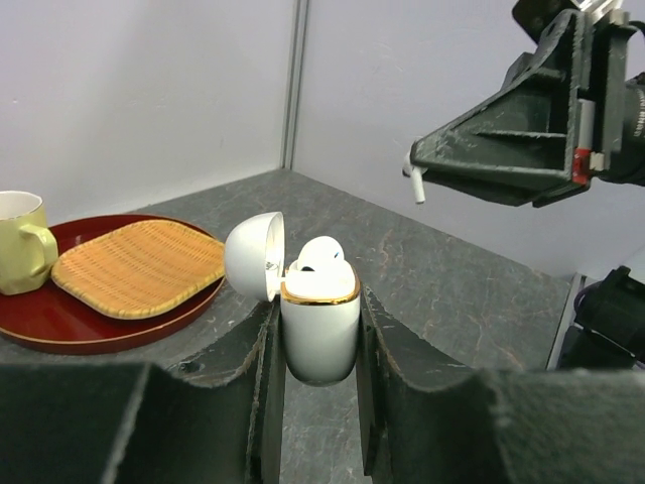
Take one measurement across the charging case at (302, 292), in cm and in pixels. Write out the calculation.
Actual size ≈ 5.2 cm
Edges: (251, 218), (353, 365)
Size in the image = √((353 − 251)² + (365 − 218)²) = 179 px
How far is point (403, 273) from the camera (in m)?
0.668
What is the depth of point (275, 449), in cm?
9.8
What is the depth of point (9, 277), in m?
0.466
